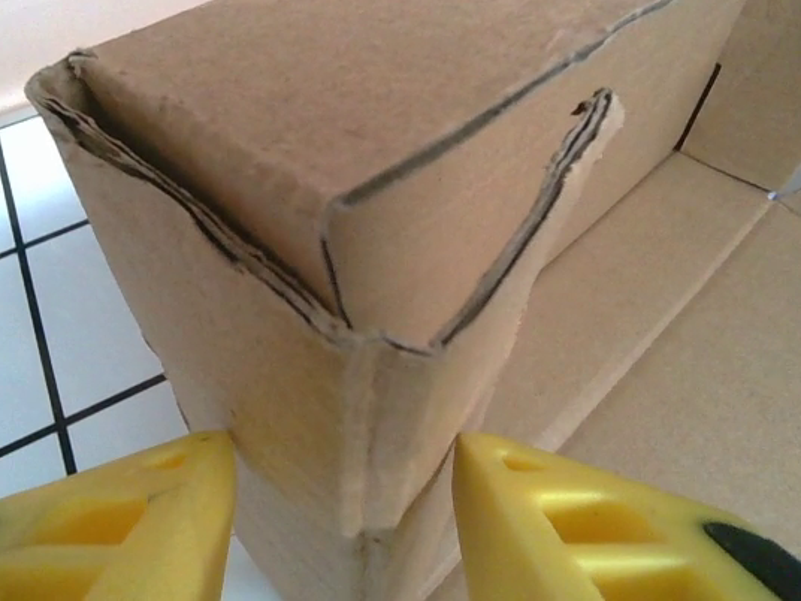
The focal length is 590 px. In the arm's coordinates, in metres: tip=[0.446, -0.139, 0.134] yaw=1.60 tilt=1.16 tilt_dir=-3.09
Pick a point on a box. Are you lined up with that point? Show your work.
Box: pixel (335, 166)
Where the gripper would land, going straight down: (343, 460)
Offset right in the image ~ 0.001 m
Offset up in the image ~ 0.014 m
Image right, in the arm's axes = (cos(yaw), sin(yaw)) = (cos(1.60), sin(1.60)) = (-0.029, 1.000)
Image up, in the arm's axes = (-sin(yaw), cos(yaw)) = (-1.000, -0.029)
Move = offset right * image right + offset up * image up = 0.001 * (-0.029, 1.000) + 0.014 * (-1.000, -0.029) = (-0.014, 0.001) m
Goal = tip + move = (0.446, -0.139) + (-0.014, 0.001) = (0.432, -0.138) m
Distance to move = sqrt((-0.014)**2 + 0.001**2) = 0.014 m
Lined up (within 0.02 m)? 0.014 < 0.02, so yes
